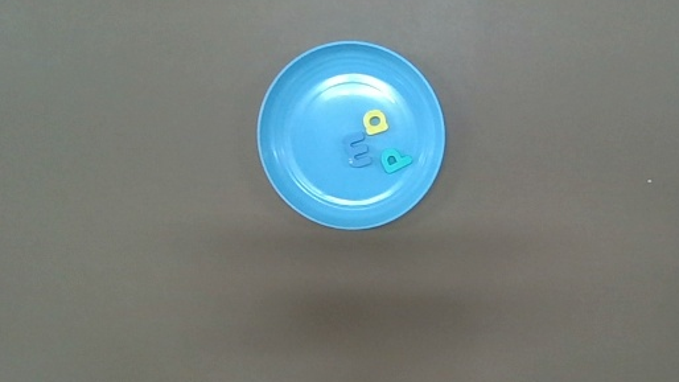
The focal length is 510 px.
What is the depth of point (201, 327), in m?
0.604
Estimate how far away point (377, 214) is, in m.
0.563
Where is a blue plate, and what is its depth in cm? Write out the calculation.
Pixel: (352, 119)
Endpoints: (285, 69), (417, 201)
Apparent size = sqrt((417 - 285)^2 + (201 - 69)^2) = 187 px
Real size: about 19.7 cm
Depth = focal length * real size / apparent size = 510 * 19.7 / 187 = 53.7 cm
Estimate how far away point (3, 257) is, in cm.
58.5
